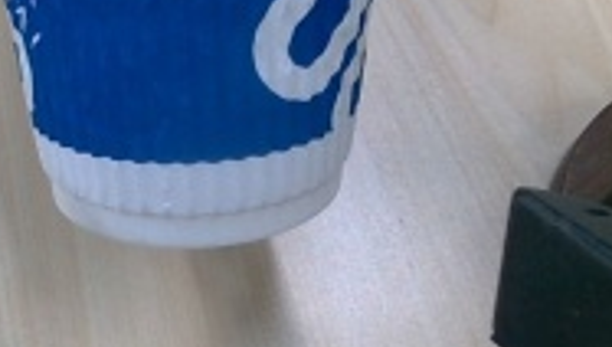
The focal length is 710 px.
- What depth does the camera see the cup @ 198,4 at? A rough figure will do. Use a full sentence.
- The distance between the lens and the cup @ 198,4 is 9 cm.
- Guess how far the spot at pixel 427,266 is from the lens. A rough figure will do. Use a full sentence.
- The camera's distance to the spot at pixel 427,266 comes out to 18 cm.
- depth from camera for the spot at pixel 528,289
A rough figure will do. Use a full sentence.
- Measured from the camera, the spot at pixel 528,289 is 10 cm away.
